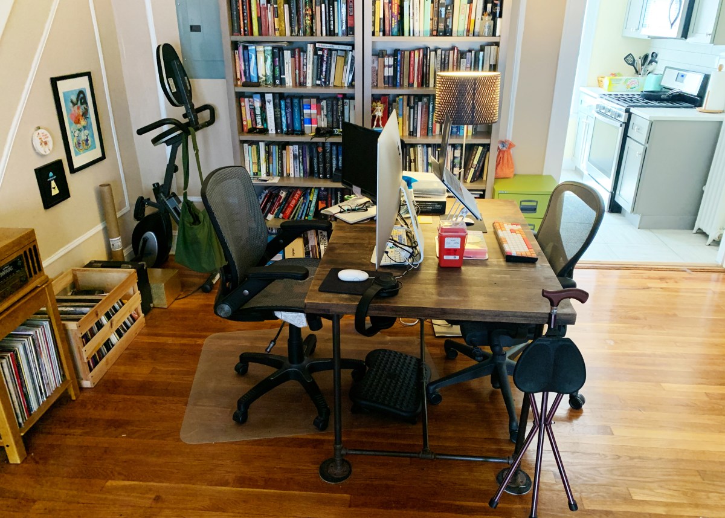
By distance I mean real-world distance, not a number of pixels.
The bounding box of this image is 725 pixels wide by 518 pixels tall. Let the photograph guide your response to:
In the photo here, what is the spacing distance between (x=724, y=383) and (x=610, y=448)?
91 centimetres

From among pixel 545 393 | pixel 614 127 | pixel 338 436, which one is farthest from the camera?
pixel 614 127

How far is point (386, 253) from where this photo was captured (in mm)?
2191

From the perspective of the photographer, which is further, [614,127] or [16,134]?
[614,127]

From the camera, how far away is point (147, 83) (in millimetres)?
3762

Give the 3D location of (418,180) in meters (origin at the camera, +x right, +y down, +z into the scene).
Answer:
(0.31, -0.44, 2.97)

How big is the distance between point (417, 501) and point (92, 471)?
4.29ft

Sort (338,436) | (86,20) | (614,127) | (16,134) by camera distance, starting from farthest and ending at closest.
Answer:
(614,127), (86,20), (16,134), (338,436)

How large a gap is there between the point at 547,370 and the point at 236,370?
165 centimetres

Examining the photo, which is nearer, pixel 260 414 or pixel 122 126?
pixel 260 414

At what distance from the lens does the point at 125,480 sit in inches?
83.5

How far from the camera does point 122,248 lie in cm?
353

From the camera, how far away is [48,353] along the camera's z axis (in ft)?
7.75

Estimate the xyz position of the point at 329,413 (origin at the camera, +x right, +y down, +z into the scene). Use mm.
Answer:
(-149, 698, 2422)

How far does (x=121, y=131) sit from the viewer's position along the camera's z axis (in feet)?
12.0

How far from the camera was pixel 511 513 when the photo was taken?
6.53 feet

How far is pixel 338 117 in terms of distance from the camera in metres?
3.65

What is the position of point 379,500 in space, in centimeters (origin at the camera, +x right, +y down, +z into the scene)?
(7, 92, 204)

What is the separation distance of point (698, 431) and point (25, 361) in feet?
9.63

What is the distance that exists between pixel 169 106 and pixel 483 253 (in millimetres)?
2696

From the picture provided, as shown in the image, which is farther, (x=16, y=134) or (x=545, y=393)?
(x=16, y=134)

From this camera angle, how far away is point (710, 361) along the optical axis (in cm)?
288

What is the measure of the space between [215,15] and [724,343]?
3.73 meters
